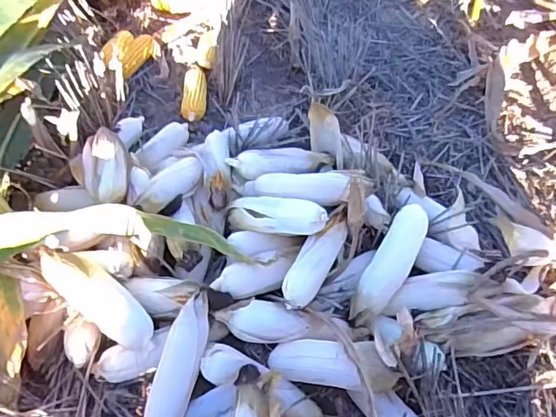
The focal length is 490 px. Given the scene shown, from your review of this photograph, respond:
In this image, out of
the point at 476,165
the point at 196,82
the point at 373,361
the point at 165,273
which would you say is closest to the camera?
the point at 373,361

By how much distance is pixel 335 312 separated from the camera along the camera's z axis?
81.7 centimetres

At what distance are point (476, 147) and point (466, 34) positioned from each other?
1.176 feet

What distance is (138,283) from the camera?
0.837m

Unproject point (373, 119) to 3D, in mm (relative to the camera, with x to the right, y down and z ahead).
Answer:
(217, -202, 1115)

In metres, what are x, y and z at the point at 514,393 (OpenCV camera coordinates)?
(0.363, 0.284, 0.756)

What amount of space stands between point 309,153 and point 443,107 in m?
0.350

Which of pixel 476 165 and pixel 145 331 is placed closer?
pixel 145 331

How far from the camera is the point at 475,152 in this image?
3.430 feet

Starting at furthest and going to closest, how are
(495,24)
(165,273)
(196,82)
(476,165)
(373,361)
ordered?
(495,24)
(196,82)
(476,165)
(165,273)
(373,361)

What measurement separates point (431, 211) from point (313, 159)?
25.5cm

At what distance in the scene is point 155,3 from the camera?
1424mm

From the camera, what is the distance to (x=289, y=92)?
4.107ft

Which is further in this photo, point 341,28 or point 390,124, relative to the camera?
point 341,28

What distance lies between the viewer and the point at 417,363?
747mm

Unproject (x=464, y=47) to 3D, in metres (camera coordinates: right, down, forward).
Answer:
(0.461, -0.400, 1.219)

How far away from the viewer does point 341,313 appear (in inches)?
31.80

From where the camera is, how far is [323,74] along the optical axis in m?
1.140

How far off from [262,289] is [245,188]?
230 mm

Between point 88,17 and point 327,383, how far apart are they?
1.071 meters

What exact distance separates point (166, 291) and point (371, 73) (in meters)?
0.755

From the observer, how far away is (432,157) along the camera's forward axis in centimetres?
106.8

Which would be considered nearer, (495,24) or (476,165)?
(476,165)
